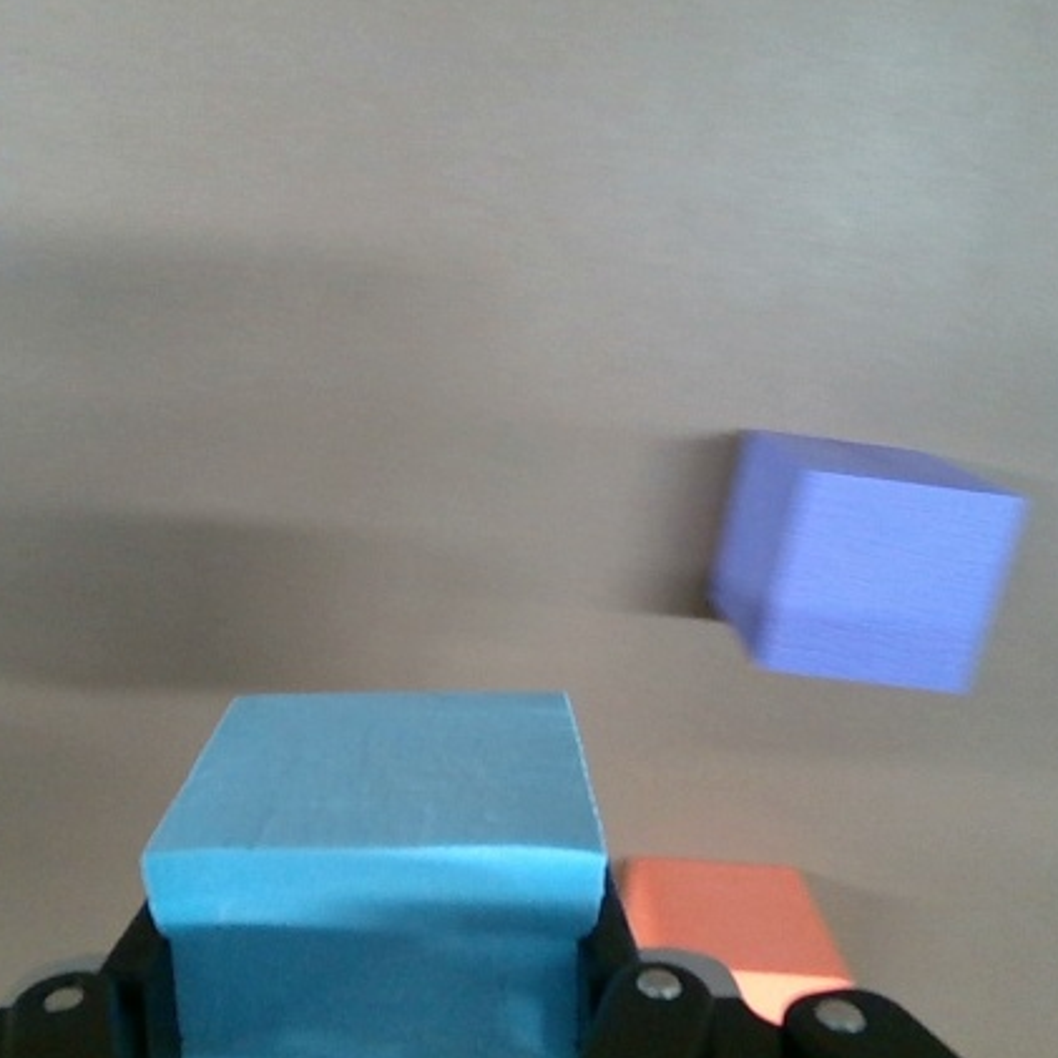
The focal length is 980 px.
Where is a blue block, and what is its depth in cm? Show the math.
Position in the image: (863, 561)
Endpoints: (723, 532), (997, 597)
Apparent span = sqrt((997 - 723)^2 + (597 - 532)^2) = 282 px
True span: about 8.2 cm
Depth = focal length * true span / apparent span = 980 * 8.2 / 282 = 28.5 cm
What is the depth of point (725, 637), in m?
0.341
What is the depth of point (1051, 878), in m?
0.370
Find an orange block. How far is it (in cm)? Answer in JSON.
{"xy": [752, 916], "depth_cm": 34.4}
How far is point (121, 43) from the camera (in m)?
0.288
